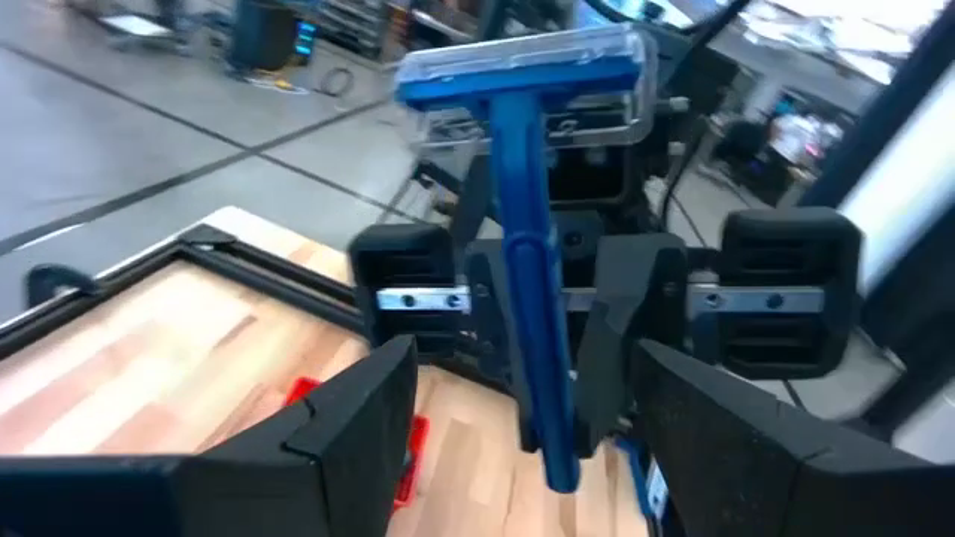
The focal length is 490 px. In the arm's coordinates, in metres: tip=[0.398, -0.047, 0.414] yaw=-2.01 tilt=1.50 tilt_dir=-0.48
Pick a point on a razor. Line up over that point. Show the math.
Razor: pixel (530, 224)
Where the gripper would land: (526, 357)
Offset right in the image ≈ -0.013 m
Offset up in the image ≈ 0.002 m
Image right, in the arm's axes = (cos(yaw), sin(yaw)) = (cos(-2.01), sin(-2.01)) = (-0.425, -0.905)
Image up, in the arm's axes = (-sin(yaw), cos(yaw)) = (0.905, -0.425)
Move = offset right × image right + offset up × image up = -0.013 × (-0.425, -0.905) + 0.002 × (0.905, -0.425) = (0.007, 0.011) m
Target = tip + move = (0.398, -0.047) + (0.007, 0.011) = (0.405, -0.036) m
Distance to move = √(0.007² + 0.011²) = 0.013 m
Lined up to begin with (within 0.02 m)? 0.013 < 0.02, so yes
